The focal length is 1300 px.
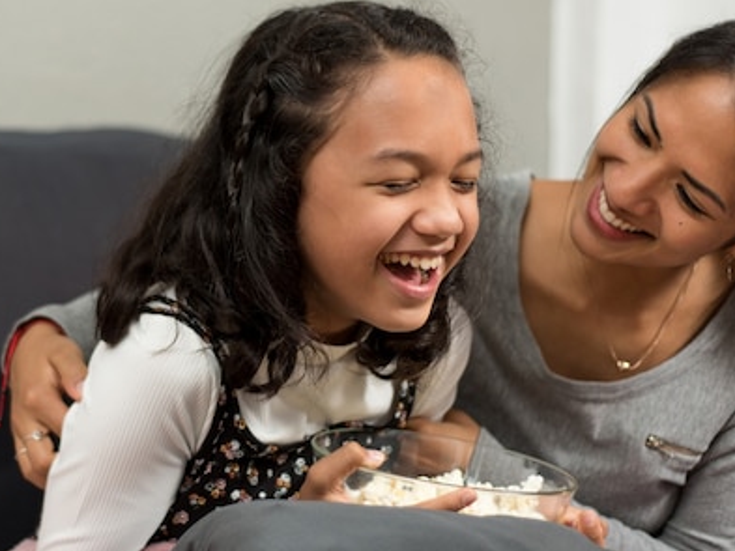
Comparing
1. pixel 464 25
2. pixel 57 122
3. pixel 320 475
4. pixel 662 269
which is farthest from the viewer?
pixel 464 25

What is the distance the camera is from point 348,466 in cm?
113

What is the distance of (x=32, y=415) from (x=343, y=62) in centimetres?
49

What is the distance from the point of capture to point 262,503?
1.03 metres

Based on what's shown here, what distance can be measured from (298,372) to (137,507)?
0.71 feet

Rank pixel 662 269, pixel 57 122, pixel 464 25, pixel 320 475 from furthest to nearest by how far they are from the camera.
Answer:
1. pixel 464 25
2. pixel 57 122
3. pixel 662 269
4. pixel 320 475

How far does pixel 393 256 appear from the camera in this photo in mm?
1231

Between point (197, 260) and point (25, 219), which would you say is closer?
point (197, 260)

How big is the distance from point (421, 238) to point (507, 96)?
1437mm

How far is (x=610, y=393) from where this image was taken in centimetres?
155

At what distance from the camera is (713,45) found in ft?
4.67

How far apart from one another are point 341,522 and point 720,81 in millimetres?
684

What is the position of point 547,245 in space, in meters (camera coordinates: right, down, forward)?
(0.23, -0.04, 1.63)

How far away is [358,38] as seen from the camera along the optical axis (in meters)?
1.25

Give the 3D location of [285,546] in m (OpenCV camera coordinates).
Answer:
(-0.06, 0.20, 0.95)

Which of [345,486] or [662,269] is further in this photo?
[662,269]

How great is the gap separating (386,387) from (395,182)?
31 centimetres

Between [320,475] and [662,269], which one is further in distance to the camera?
[662,269]

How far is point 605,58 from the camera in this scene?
259cm

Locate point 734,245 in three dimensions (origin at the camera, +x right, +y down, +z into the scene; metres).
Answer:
(0.41, -0.03, 1.47)

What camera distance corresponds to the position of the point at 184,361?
122 cm

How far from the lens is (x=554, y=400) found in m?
1.59

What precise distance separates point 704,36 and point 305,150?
0.51 metres
